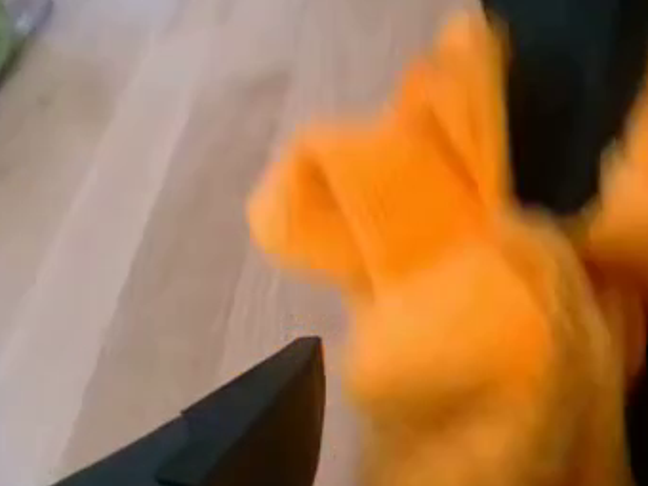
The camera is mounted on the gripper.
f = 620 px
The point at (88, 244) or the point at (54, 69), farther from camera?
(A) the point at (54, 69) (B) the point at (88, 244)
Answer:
(A) the point at (54, 69)
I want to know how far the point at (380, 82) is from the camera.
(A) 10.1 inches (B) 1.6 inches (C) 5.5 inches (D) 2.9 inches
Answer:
(A) 10.1 inches
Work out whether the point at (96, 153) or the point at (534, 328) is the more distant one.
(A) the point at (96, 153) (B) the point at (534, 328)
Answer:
(A) the point at (96, 153)
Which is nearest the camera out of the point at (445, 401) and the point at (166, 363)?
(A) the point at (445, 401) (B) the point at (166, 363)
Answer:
(A) the point at (445, 401)
